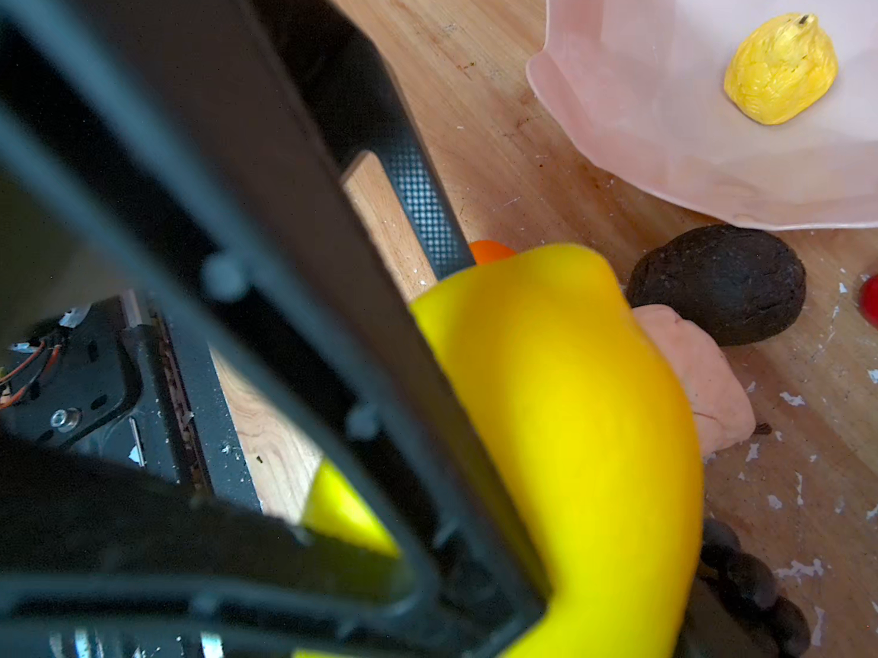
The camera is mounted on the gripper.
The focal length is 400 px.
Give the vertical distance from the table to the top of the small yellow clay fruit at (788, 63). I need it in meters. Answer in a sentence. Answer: It reaches 0.063 m.
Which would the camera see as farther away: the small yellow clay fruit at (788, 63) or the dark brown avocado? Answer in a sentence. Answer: The small yellow clay fruit sits farther back.
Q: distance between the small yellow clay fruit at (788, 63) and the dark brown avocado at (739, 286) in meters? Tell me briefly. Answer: Around 0.140 m.
